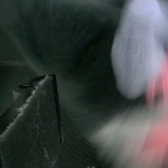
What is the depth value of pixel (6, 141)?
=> 8 centimetres.
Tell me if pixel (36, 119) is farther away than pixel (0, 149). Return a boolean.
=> True
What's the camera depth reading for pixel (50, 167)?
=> 10 centimetres.
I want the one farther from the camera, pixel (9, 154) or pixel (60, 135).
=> Pixel (60, 135).
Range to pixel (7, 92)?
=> 24 centimetres.
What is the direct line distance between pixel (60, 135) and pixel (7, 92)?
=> 13 centimetres.
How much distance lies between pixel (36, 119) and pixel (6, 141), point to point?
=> 2 centimetres.
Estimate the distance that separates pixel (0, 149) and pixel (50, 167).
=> 3 centimetres.
